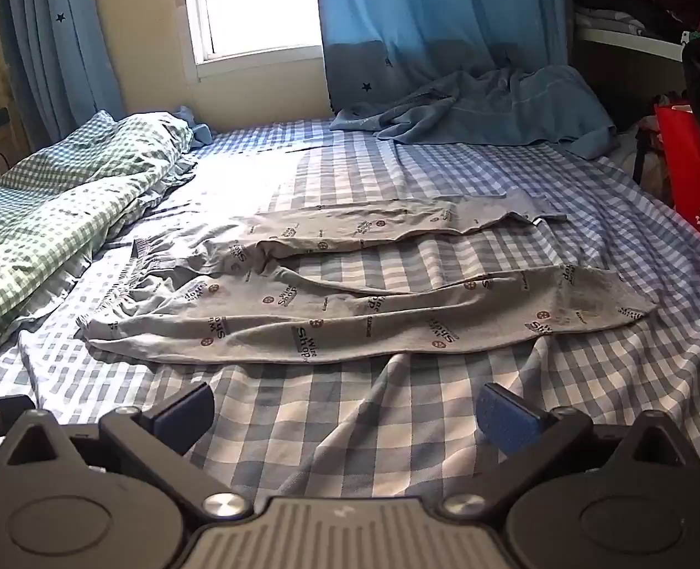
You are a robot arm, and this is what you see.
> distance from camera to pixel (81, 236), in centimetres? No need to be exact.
67 centimeters
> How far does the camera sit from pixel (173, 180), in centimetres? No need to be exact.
96 centimeters
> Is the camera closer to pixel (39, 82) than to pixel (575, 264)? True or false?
false
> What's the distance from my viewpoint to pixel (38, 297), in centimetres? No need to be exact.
58 centimeters
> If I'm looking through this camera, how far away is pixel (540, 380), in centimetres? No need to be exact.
40 centimeters
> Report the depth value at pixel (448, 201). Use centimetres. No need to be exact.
77 centimeters
